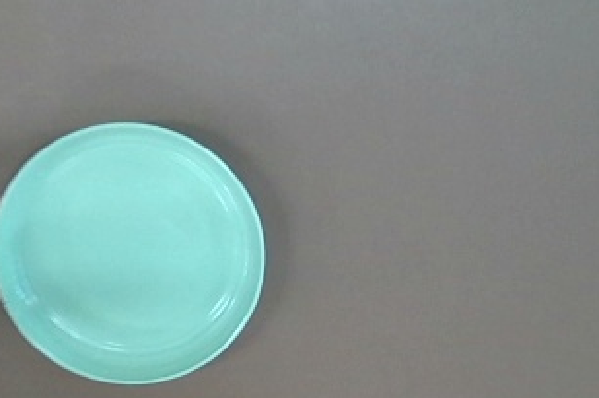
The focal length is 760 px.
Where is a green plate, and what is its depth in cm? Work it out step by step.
Location: (129, 241)
Endpoints: (128, 123), (128, 383)
Size in the image = 383 - 123 = 260 px
Actual size ≈ 19.7 cm
Depth = focal length * actual size / size in the image = 760 * 19.7 / 260 = 57.6 cm
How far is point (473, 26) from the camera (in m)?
0.521
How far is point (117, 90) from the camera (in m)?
0.537
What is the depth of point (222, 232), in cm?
55.9
